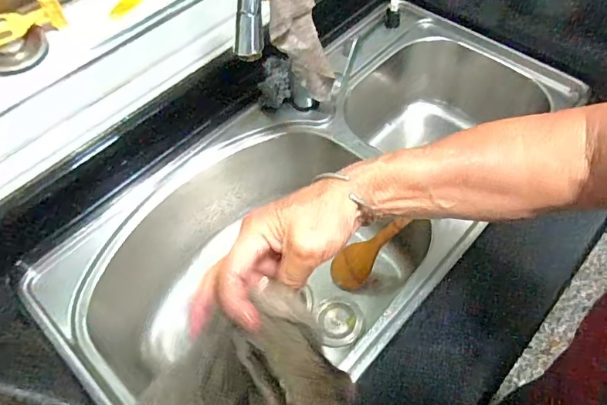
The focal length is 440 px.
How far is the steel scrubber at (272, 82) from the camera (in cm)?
74.5
